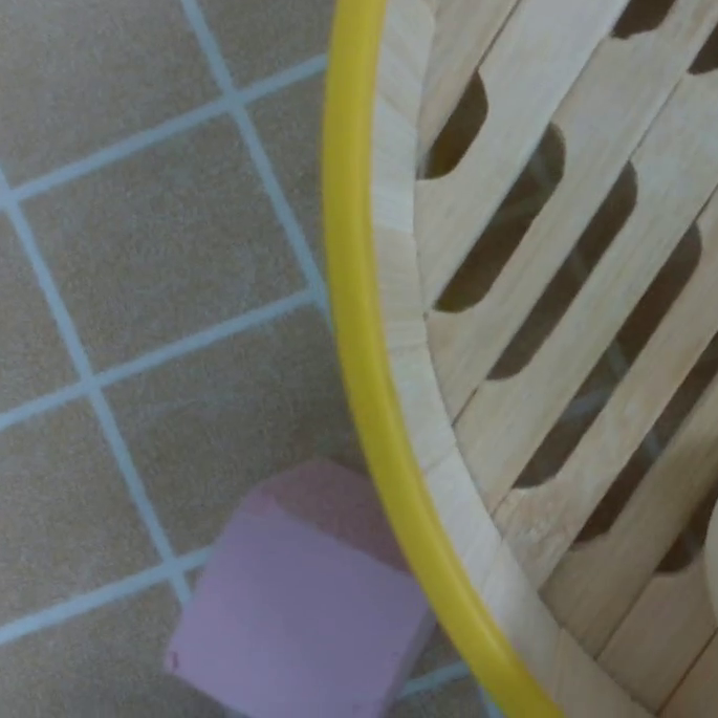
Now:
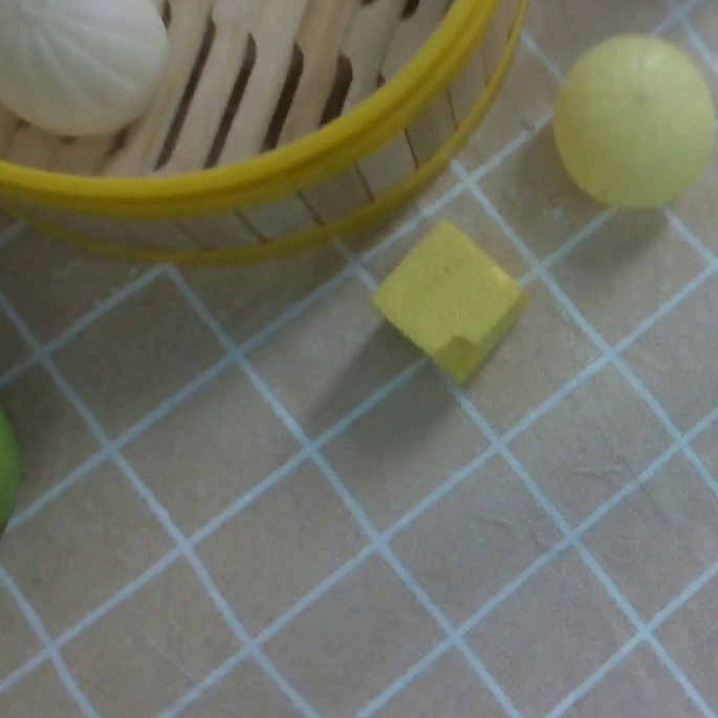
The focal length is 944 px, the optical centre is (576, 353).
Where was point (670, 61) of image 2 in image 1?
out of view
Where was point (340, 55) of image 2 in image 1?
out of view
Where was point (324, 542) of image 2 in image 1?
out of view
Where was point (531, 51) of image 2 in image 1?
out of view
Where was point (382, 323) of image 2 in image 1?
out of view
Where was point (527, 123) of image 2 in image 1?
out of view
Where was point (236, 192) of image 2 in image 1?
out of view
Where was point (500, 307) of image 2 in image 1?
out of view
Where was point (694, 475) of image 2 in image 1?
out of view
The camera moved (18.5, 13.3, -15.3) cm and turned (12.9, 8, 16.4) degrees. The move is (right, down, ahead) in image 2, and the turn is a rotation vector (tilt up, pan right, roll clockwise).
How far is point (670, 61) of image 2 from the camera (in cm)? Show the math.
Same point in image 1: out of view, so can't triangulate
Estimated depth ≈ 31.3 cm
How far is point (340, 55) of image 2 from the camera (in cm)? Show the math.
Same point in image 1: out of view, so can't triangulate
Estimated depth ≈ 29.7 cm
